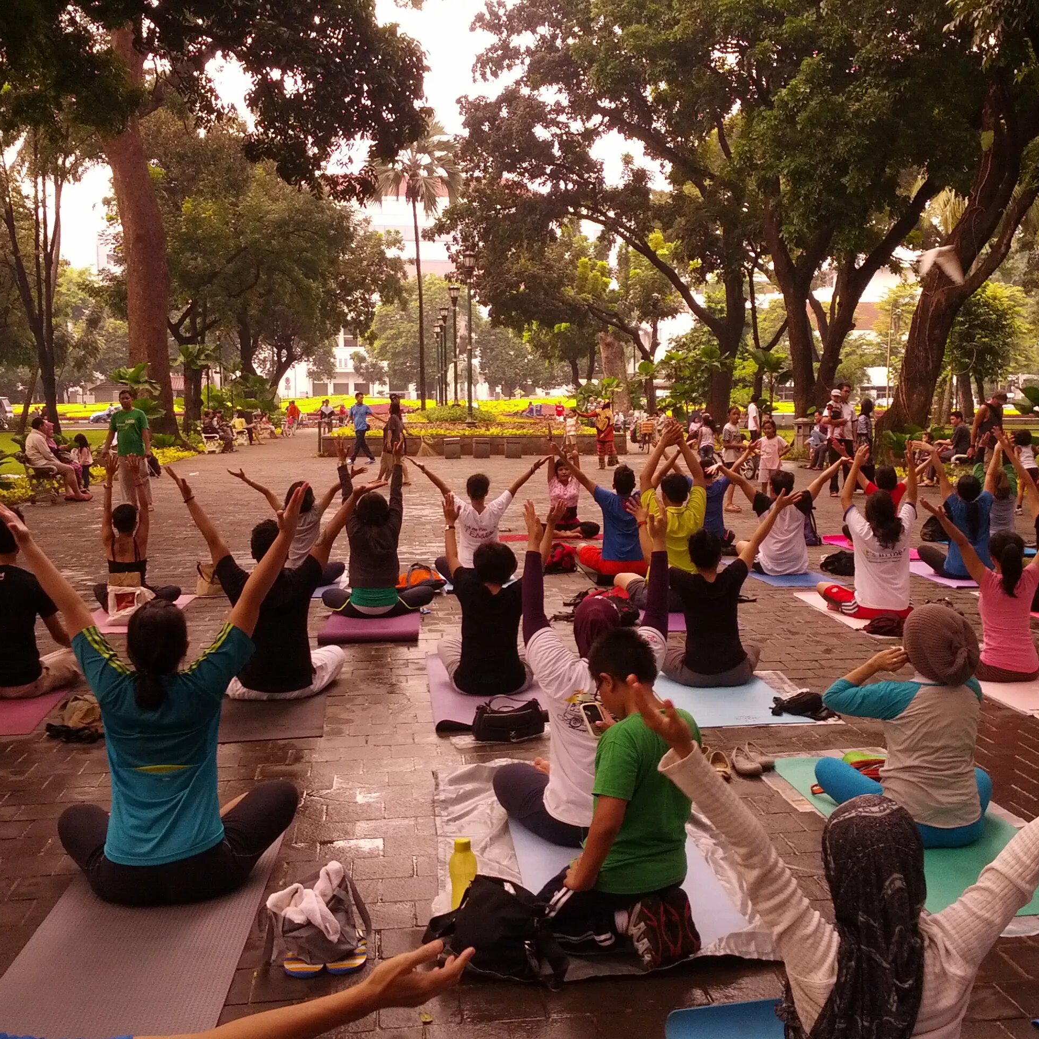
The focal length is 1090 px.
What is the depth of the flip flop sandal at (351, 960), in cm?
385.7
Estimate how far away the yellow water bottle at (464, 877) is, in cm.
416.4
